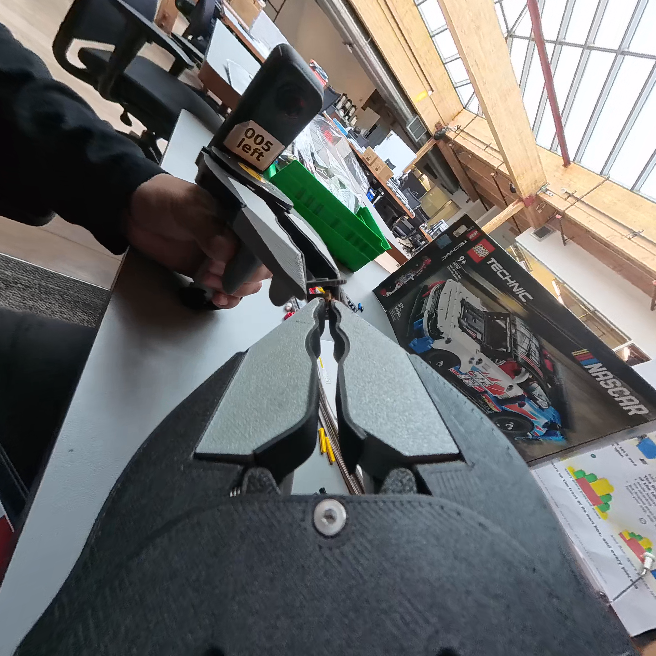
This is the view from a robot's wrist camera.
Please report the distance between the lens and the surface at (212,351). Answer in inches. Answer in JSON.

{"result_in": 9.5}

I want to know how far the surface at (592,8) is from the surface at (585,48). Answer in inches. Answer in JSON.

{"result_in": 20.0}

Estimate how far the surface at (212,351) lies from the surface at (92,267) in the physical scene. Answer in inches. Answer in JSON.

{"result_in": 41.4}

